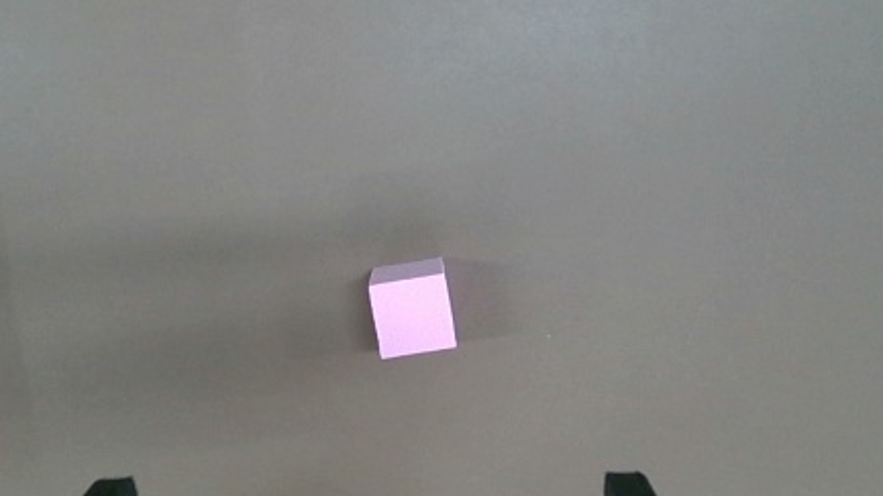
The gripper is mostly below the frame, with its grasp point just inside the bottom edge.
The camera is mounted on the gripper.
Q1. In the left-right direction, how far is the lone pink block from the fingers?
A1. right by 0.4 cm

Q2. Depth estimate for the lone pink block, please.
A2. ~61.1 cm

